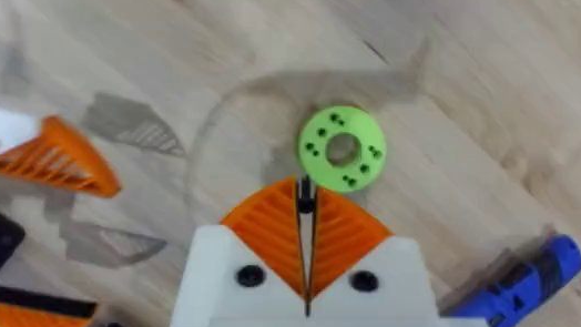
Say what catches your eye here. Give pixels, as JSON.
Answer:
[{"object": "green ring disc", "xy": [342, 160]}]

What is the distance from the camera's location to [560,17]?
41.7 centimetres

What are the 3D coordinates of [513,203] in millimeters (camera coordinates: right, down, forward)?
(250, 45, 451)

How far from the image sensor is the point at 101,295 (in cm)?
44.4

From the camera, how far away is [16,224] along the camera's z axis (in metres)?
0.419

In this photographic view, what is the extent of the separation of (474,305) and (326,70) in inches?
11.81

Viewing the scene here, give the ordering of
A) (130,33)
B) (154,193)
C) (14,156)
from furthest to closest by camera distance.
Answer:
(154,193) > (130,33) > (14,156)

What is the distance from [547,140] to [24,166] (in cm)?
48.1

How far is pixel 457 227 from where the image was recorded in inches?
17.79

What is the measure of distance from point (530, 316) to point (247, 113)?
1.346 feet

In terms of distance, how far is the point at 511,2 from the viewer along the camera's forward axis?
16.19 inches

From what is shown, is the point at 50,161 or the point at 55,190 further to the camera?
the point at 55,190

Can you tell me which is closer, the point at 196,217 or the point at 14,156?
the point at 14,156

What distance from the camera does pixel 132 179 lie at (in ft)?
1.383

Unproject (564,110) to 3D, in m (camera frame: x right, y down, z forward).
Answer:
(0.296, -0.058, 0.435)

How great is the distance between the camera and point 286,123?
42.0 cm

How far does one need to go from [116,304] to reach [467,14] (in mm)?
482

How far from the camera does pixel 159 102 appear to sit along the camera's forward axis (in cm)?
40.9
